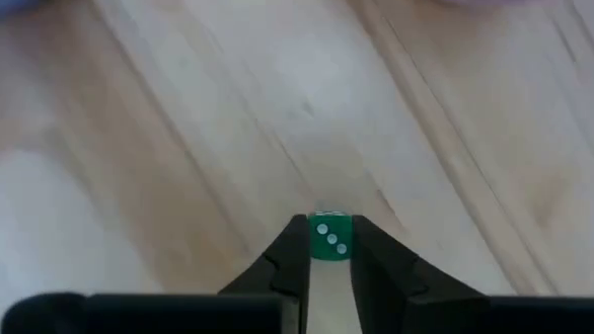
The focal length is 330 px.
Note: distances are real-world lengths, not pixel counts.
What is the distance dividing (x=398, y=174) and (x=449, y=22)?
60 millimetres

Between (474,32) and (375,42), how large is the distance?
0.038 metres

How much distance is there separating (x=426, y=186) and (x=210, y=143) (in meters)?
0.082

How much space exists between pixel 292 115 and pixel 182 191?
0.160 feet

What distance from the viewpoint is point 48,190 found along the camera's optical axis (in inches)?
4.69

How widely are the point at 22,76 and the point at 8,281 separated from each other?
0.075 meters

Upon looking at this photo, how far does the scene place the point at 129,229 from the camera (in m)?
0.120

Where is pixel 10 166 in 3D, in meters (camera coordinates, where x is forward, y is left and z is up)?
(0.119, 0.104, 0.000)

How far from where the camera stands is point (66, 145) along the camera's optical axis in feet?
0.391

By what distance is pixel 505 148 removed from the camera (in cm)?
12.3

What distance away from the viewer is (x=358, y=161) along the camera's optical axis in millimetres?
122

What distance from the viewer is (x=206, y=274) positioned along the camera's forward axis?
0.121 meters

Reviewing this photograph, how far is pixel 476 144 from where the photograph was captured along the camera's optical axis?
0.123 m

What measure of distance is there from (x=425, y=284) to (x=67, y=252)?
0.123 m

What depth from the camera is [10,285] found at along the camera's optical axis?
119 mm

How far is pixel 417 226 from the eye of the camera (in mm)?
123

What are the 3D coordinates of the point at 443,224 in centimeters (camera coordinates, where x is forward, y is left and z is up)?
(12.3, -5.5, -2.2)

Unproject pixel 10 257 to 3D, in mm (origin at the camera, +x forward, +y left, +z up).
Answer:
(119, 105, -33)
